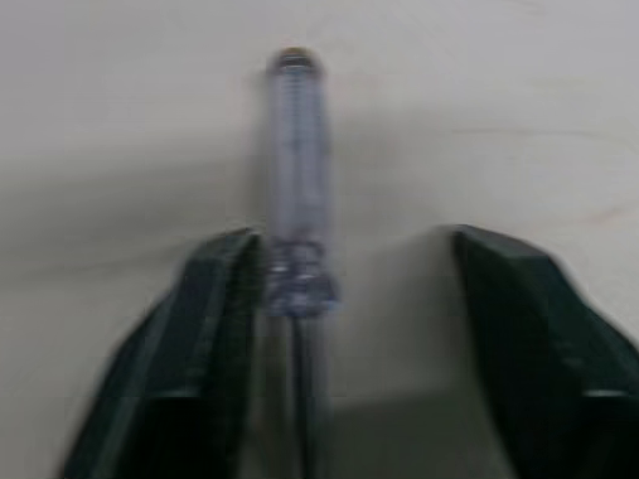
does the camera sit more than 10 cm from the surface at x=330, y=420 No
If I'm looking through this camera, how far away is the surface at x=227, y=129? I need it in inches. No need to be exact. 5
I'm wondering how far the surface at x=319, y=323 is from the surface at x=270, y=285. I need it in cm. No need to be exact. 1
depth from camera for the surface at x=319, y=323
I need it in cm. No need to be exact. 9
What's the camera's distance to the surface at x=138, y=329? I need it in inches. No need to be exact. 3
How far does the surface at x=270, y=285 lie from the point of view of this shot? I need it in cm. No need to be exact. 9
